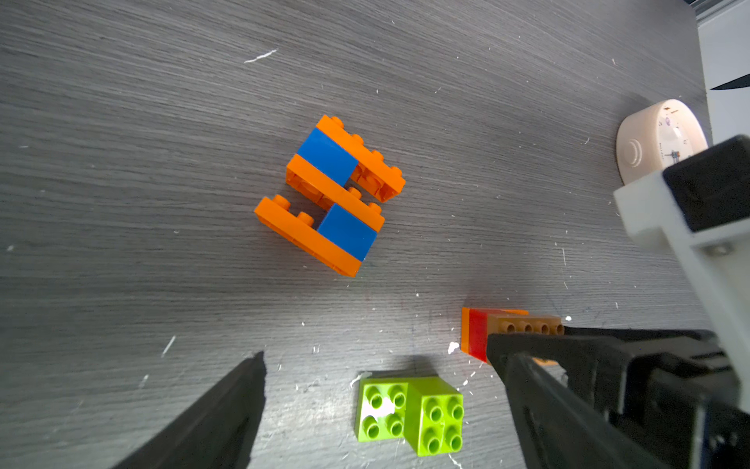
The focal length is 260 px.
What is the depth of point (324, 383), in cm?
16.8
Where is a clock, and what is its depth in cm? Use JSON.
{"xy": [660, 135], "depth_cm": 30.0}
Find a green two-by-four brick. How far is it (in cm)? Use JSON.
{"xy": [410, 407], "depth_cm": 17.2}
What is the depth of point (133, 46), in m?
0.150
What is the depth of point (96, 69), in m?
0.142
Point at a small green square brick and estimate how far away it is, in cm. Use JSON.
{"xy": [381, 407], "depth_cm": 17.1}
